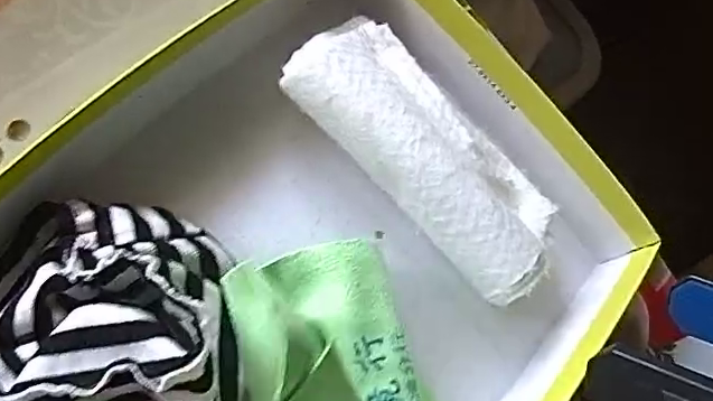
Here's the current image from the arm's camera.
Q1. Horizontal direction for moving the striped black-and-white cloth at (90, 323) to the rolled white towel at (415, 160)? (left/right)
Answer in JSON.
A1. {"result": "right"}

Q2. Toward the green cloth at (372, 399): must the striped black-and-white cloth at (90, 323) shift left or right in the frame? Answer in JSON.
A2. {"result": "right"}

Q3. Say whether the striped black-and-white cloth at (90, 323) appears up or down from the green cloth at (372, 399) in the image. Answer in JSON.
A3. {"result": "up"}

